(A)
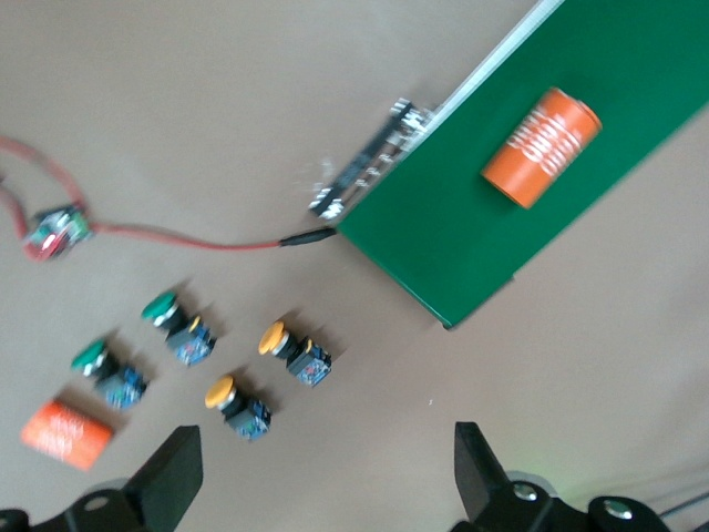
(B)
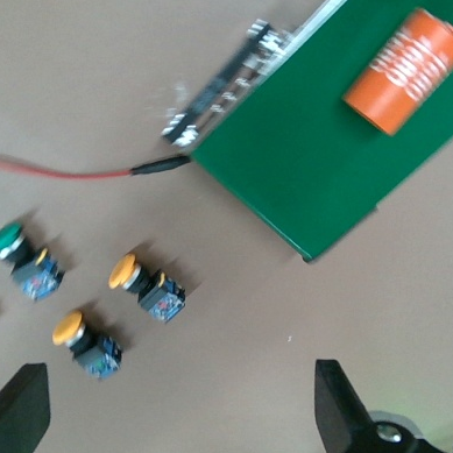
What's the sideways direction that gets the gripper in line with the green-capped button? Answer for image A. left
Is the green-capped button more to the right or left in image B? left
